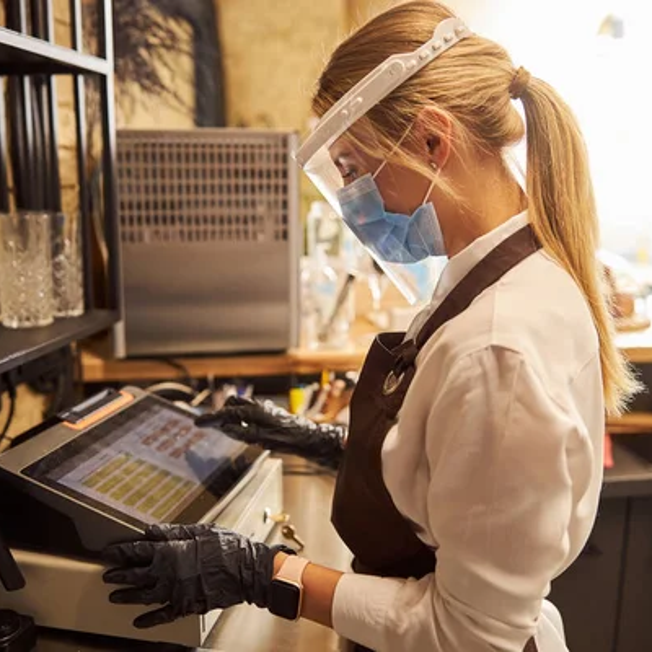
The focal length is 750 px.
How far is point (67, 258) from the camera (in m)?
1.371
